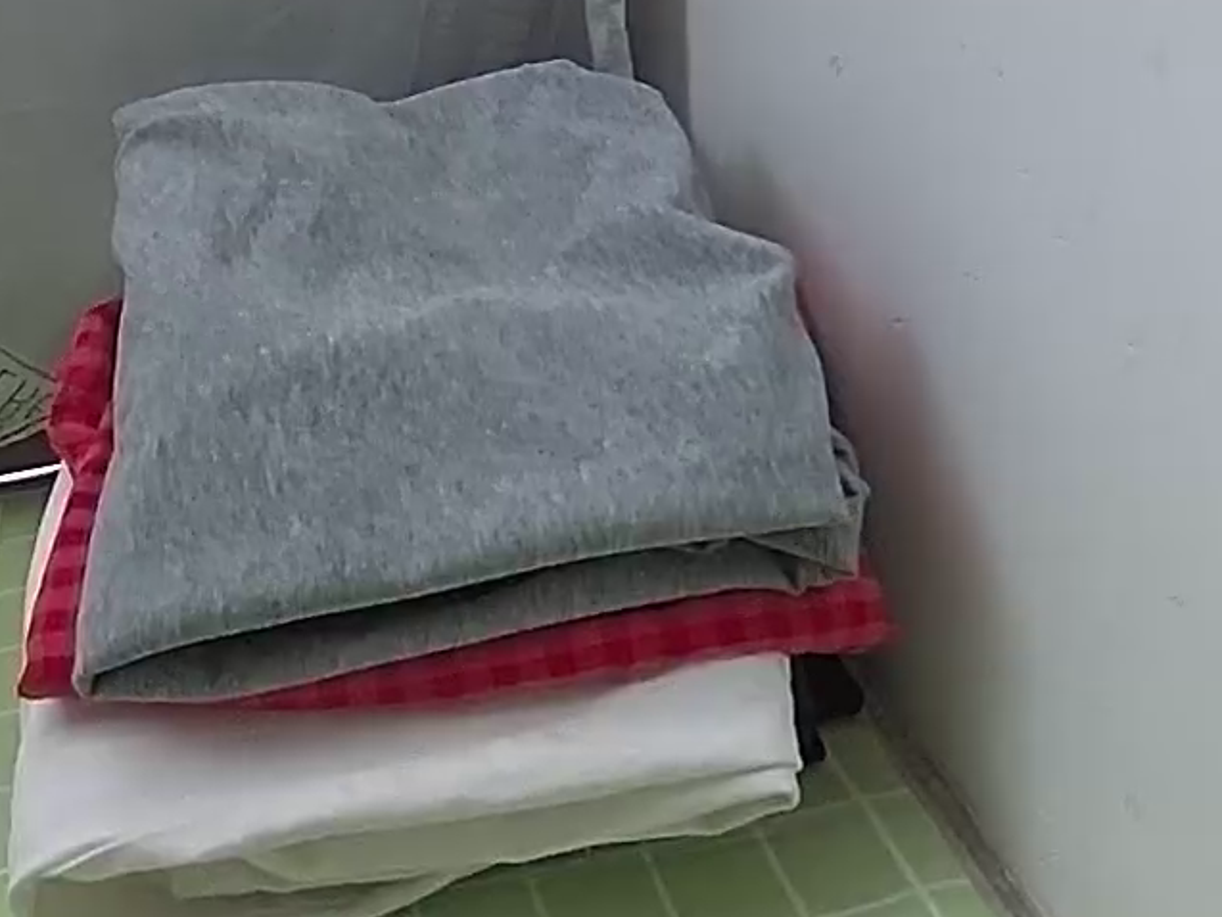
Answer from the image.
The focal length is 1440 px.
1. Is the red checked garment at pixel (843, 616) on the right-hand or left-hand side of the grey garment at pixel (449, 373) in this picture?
Right
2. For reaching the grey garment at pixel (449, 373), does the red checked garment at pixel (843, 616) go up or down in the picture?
Up
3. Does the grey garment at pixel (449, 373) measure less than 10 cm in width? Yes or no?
No
